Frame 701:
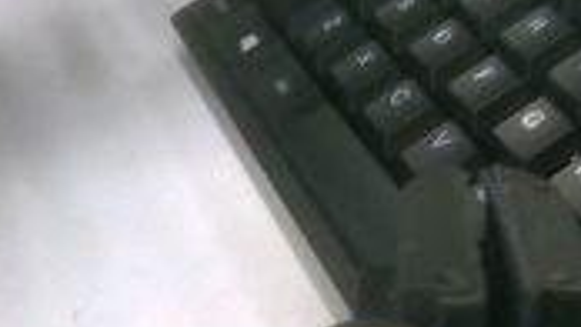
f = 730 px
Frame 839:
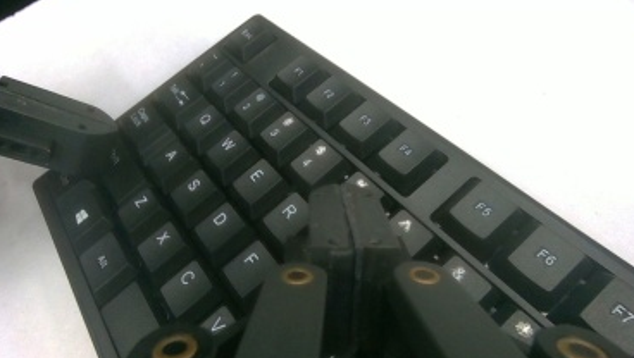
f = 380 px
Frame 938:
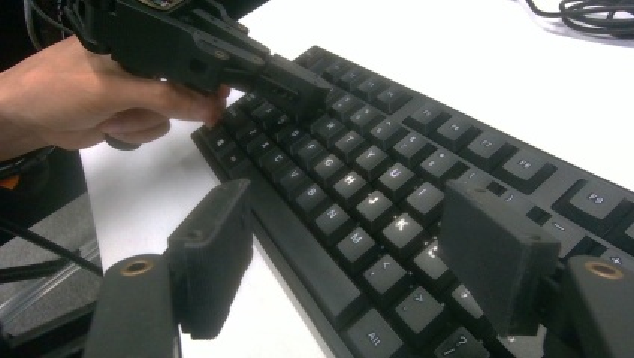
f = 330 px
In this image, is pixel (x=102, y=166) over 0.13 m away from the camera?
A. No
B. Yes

B. Yes

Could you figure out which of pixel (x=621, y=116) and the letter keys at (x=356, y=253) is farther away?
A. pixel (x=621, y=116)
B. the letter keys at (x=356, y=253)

A. pixel (x=621, y=116)

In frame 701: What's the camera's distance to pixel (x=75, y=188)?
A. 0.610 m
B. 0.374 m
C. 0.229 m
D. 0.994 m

C. 0.229 m

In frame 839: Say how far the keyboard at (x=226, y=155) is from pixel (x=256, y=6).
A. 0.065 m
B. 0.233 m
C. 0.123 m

C. 0.123 m

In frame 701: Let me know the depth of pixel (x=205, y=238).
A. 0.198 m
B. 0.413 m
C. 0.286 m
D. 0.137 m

A. 0.198 m

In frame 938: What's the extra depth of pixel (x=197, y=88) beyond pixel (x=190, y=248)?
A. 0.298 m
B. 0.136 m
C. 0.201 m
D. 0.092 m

B. 0.136 m

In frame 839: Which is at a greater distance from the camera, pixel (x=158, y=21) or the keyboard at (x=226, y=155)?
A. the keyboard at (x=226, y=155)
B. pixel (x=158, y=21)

B. pixel (x=158, y=21)

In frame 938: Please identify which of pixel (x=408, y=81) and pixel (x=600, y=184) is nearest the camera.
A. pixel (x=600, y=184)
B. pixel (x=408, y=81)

A. pixel (x=600, y=184)

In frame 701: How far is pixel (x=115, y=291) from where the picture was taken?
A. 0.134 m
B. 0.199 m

B. 0.199 m

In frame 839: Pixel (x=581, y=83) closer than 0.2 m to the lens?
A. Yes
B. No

A. Yes

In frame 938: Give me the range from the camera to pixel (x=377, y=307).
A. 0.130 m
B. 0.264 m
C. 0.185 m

A. 0.130 m

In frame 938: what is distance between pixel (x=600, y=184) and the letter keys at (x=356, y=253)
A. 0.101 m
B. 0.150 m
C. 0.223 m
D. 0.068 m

A. 0.101 m

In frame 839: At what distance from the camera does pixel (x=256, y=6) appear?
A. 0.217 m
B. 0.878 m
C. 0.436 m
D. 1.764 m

A. 0.217 m

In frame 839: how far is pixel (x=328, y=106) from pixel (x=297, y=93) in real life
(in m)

0.016 m.

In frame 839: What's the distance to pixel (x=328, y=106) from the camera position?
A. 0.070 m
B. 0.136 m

B. 0.136 m

